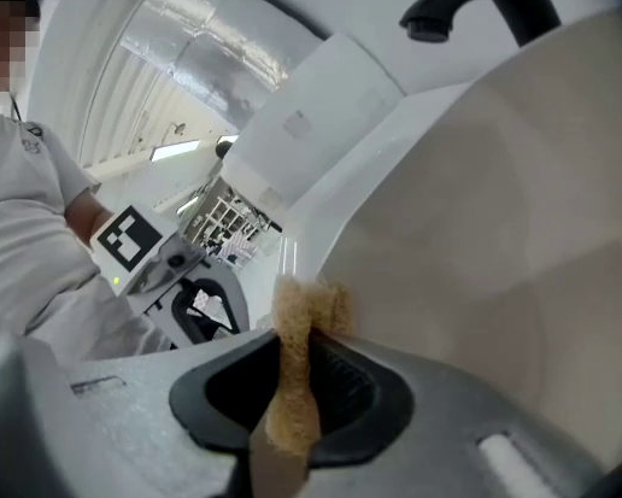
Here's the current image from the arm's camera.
Q: How much distance separates the camera from the surface at <334, 349>?
A: approx. 8.5 centimetres
Q: is the tan sponge at <299, 369> behind the surface at <385, 82> depth-wise
A: no
Q: Figure out whether the surface at <218, 105> or the surface at <185, 344> is nearer the camera.
A: the surface at <185, 344>
Q: The surface at <210, 104> and the surface at <306, 368>: which of them is farther from the lens?
A: the surface at <210, 104>
